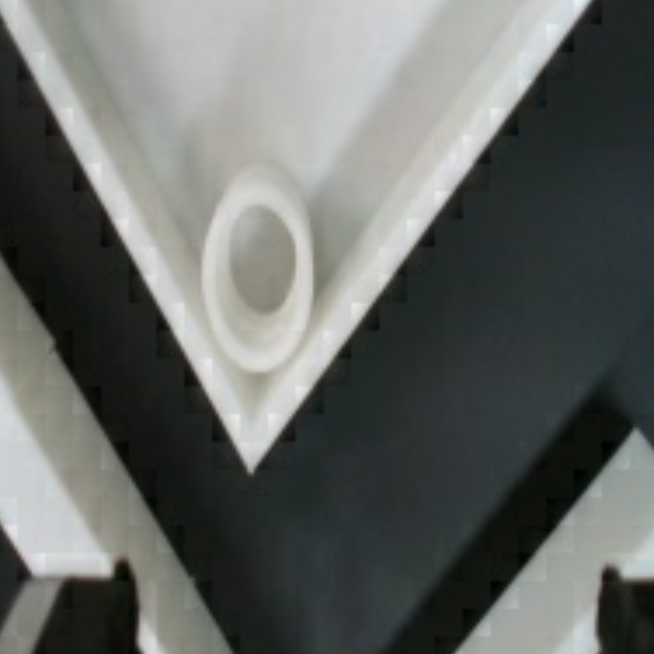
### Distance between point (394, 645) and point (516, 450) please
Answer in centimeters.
6.3 centimeters

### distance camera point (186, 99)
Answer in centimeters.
17.1 centimeters

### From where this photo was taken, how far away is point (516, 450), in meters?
0.200 meters

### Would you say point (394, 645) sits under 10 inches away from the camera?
yes

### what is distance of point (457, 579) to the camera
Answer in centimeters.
20.9 centimeters

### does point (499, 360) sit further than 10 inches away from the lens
no

